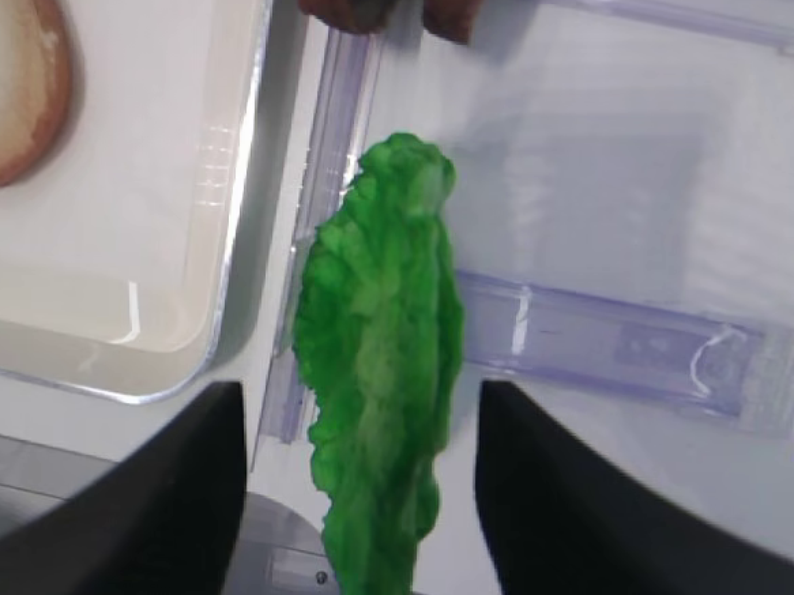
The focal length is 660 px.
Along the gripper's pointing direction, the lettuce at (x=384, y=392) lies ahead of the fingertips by 24 mm.
